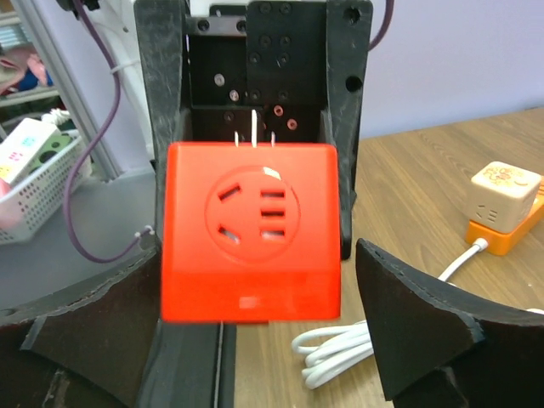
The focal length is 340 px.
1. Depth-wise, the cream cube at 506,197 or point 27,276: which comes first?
The cream cube at 506,197
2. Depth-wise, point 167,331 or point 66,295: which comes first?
Point 66,295
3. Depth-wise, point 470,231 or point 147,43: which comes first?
Point 147,43
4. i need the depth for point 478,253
40 cm
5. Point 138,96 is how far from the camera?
43 cm
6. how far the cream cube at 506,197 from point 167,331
41 cm
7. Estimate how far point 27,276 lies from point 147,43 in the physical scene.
56 cm
